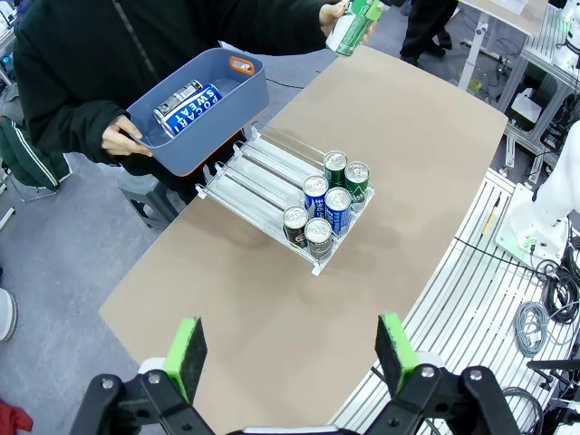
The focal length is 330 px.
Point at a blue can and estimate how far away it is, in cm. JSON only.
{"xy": [198, 103], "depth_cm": 62.4}
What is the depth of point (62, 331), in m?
1.600
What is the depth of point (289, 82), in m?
2.260
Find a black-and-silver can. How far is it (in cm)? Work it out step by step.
Pixel: (319, 231)
Endpoints: (307, 239), (330, 237)
Span in pixels = √((330 − 307)² + (239 − 237)²) = 23 px
Physical span ≈ 4.5 cm
Depth = focal length × physical span / span in pixels = 330 × 4.5 / 23 = 64.6 cm
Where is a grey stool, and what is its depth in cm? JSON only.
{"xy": [143, 190], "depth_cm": 145.1}
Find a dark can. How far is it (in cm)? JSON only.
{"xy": [294, 217], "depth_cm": 64.1}
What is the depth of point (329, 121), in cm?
88.9
